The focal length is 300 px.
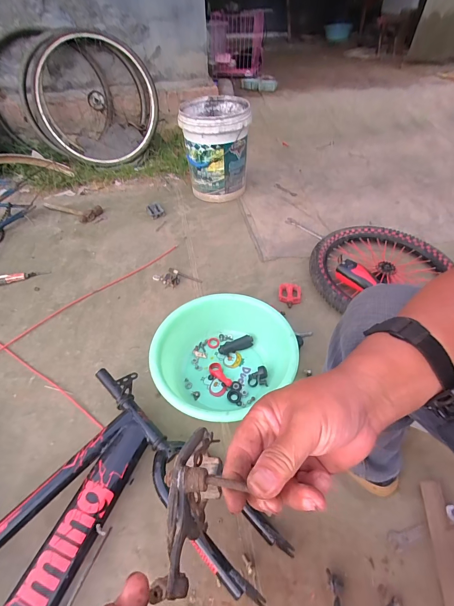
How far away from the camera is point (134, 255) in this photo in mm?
1165

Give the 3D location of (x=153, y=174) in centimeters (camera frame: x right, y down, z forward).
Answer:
(-40.5, -71.1, 167.8)

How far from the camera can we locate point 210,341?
2.889 feet

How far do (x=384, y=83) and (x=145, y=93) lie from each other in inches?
55.79

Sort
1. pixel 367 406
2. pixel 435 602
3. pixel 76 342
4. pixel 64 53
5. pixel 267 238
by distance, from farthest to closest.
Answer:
pixel 64 53 > pixel 267 238 > pixel 76 342 > pixel 435 602 > pixel 367 406

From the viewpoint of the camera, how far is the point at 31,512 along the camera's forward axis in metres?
0.563

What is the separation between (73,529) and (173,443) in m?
0.220

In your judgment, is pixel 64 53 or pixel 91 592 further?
pixel 64 53

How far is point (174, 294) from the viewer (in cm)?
101.5

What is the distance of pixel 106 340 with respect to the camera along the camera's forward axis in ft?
2.956

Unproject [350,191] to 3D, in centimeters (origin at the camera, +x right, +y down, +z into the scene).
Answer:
(58.3, -52.7, 143.4)

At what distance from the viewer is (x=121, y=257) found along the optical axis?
116.8cm

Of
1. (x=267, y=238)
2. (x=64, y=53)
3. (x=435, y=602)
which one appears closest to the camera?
(x=435, y=602)

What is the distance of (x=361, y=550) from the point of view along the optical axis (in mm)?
582

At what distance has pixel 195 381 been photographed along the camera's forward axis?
0.813 m

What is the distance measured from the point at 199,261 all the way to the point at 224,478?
37.62 inches

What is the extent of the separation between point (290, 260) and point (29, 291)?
0.937 m

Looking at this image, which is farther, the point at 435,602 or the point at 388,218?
the point at 388,218

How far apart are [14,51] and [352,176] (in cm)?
184.3

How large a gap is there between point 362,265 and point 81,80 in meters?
1.790

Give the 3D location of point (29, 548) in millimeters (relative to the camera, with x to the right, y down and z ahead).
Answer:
(-380, 472, 583)

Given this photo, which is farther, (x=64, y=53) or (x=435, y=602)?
(x=64, y=53)

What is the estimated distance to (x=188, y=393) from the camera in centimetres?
77.9
